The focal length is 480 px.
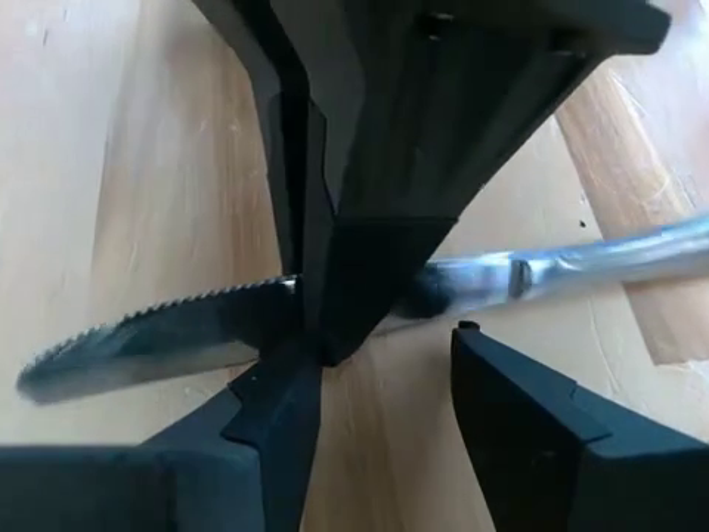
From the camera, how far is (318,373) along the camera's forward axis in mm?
95

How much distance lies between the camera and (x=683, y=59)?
14.8 cm

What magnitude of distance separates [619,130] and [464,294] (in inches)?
2.86

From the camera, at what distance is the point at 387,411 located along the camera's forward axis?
11.1 centimetres

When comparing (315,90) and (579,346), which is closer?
(315,90)

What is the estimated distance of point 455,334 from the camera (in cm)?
10.2

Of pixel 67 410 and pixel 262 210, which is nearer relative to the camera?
pixel 67 410

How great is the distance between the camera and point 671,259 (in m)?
0.126

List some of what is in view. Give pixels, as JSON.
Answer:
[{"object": "serrated blade", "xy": [151, 339]}]

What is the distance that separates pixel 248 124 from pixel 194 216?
0.035 metres

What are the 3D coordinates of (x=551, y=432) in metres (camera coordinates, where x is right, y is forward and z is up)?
(0.027, 0.064, -0.022)

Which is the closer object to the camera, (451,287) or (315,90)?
(315,90)

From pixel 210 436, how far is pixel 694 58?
174mm

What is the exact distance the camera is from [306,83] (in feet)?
0.256

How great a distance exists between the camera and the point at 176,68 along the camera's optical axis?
155mm

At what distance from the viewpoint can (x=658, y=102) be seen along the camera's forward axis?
14.4 cm

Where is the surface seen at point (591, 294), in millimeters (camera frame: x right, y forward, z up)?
(61, 123, -7)

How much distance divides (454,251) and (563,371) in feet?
0.127
